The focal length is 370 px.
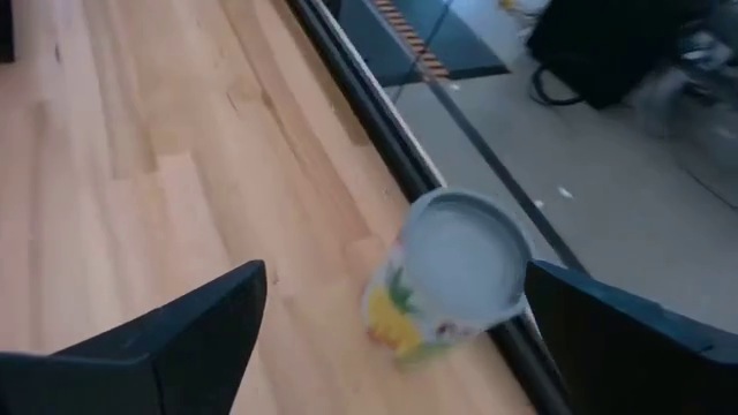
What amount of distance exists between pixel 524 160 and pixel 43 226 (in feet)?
5.743

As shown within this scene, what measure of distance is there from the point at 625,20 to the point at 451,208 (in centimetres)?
204.5

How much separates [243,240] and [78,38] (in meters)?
0.236

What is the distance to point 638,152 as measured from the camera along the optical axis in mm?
1934

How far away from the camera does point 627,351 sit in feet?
0.235

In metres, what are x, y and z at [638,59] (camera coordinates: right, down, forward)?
(1.265, -0.704, 1.724)

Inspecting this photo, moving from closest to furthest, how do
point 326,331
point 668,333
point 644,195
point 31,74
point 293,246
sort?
point 668,333 < point 326,331 < point 293,246 < point 31,74 < point 644,195

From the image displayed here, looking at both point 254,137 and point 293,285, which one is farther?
point 254,137

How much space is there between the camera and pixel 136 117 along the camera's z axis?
274mm

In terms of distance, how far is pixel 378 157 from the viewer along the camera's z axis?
0.307 meters

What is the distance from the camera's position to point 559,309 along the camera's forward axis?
92 mm

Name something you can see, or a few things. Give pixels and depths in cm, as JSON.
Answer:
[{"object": "pineapple label", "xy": [451, 277], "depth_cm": 16.9}]

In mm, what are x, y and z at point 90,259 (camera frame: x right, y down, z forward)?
(-156, 28, 209)

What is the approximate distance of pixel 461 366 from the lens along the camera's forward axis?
22.7cm

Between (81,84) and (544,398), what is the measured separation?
384mm

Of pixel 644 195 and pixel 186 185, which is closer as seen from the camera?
pixel 186 185

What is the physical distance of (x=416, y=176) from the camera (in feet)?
0.949

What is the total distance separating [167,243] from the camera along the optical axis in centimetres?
22.5
